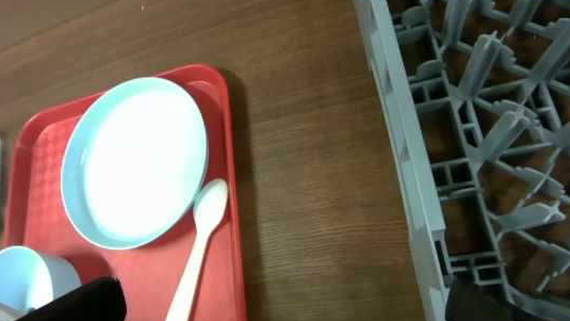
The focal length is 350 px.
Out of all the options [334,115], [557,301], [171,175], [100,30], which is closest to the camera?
[557,301]

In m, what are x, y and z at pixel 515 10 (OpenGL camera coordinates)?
(0.181, 0.118, -0.273)

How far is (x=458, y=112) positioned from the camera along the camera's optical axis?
0.28 metres

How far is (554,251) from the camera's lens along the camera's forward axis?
0.745 feet

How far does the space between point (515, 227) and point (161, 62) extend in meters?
0.39

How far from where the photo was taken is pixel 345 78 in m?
0.33

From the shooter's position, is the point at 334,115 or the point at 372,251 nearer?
the point at 372,251

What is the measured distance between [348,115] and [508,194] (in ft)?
0.47

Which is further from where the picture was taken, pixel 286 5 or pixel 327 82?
pixel 286 5

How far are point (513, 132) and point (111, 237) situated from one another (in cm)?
36.9

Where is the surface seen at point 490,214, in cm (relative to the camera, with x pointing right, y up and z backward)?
(14.8, -3.9, -24.8)

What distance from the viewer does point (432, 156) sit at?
0.28 m

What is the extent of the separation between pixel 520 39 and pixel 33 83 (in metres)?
0.57

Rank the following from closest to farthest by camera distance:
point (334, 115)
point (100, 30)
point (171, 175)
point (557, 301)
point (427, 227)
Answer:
point (427, 227) < point (557, 301) < point (334, 115) < point (171, 175) < point (100, 30)

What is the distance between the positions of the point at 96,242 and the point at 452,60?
0.38 metres

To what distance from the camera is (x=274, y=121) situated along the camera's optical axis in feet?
1.12

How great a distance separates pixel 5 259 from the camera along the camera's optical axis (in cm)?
35.2

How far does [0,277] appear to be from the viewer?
359 mm

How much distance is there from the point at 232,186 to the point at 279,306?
0.11 meters

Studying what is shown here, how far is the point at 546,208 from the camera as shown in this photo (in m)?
0.19

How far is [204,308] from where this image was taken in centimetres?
31.2

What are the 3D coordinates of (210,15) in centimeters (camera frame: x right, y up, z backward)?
(-8.7, 16.8, -40.3)
